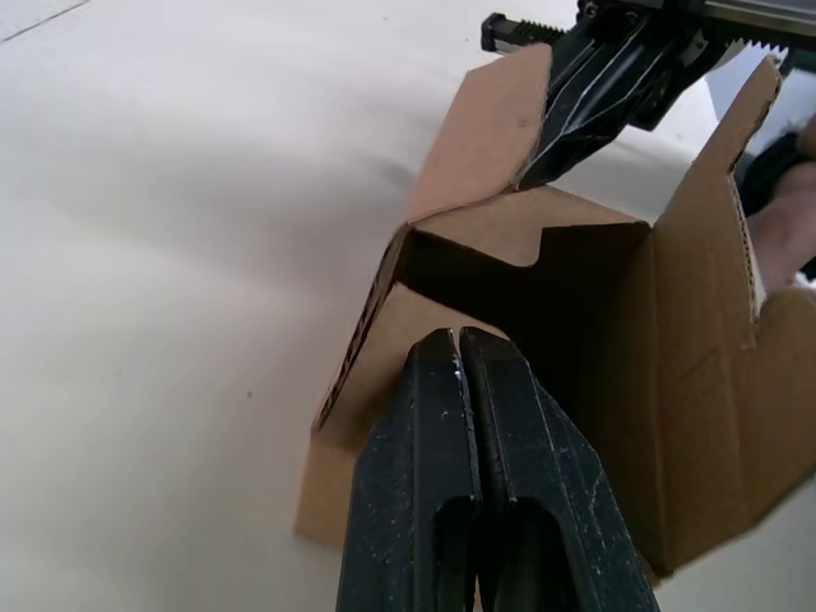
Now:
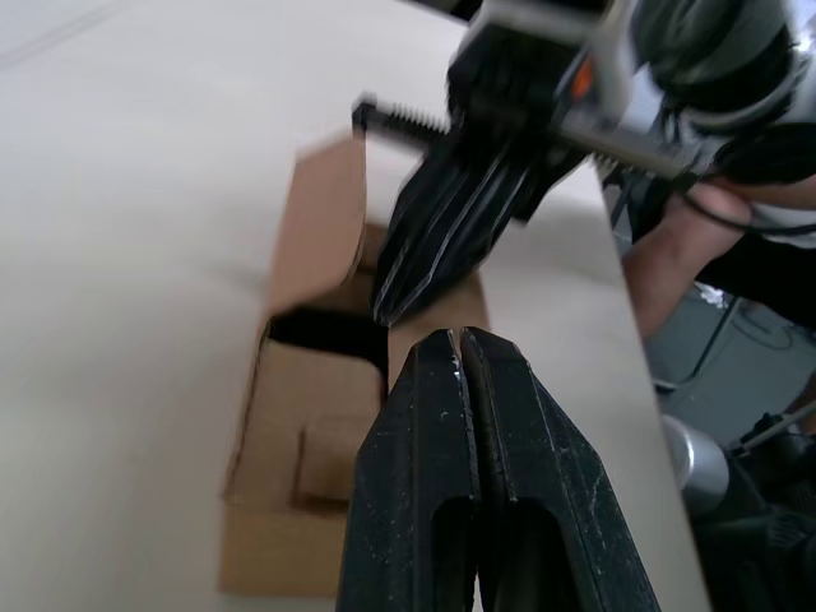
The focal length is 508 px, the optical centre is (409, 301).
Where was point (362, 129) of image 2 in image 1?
[490, 36]
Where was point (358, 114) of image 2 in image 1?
[488, 23]
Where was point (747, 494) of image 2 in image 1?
out of view
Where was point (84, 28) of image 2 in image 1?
out of view
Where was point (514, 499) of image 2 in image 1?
on the gripper
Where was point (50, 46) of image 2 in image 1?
out of view
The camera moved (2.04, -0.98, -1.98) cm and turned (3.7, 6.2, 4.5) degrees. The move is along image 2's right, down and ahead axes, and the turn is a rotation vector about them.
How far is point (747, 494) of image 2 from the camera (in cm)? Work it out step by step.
Same point in image 1: out of view, so can't triangulate
Estimated depth: about 35.2 cm
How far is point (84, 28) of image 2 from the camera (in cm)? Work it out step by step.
Same point in image 1: out of view, so can't triangulate
Estimated depth: about 35.0 cm
